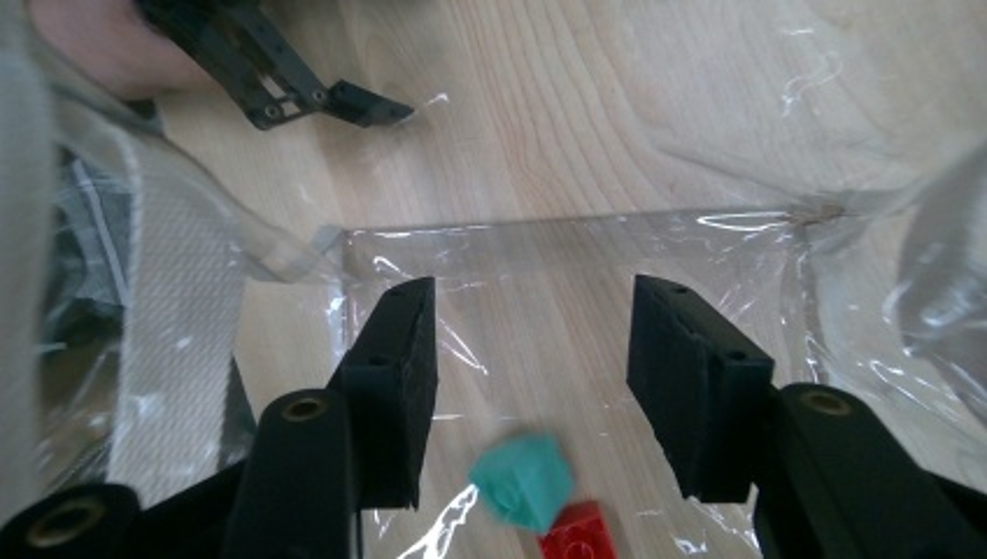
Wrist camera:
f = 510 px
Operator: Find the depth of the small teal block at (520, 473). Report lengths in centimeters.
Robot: 23.3 cm
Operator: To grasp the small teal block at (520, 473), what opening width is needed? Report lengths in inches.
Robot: 1.7 in
